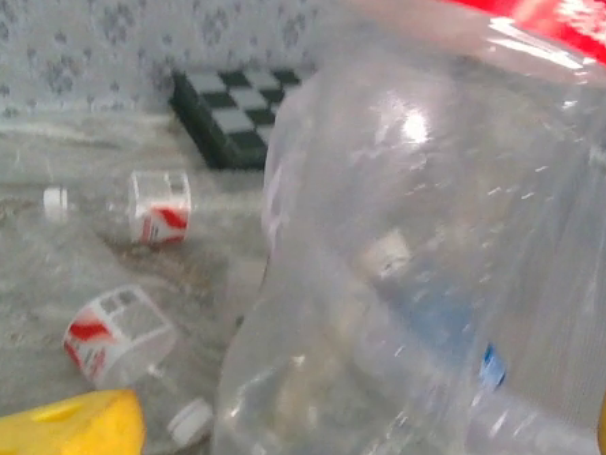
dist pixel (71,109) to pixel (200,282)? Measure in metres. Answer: They're about 0.30 m apart.
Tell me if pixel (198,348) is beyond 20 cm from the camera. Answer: Yes
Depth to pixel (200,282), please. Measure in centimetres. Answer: Its depth is about 52 cm.
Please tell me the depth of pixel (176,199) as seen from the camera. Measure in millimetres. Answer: Pixel (176,199) sits about 505 mm away.
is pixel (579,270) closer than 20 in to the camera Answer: Yes
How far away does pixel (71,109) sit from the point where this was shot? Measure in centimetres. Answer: Depth: 67 cm.
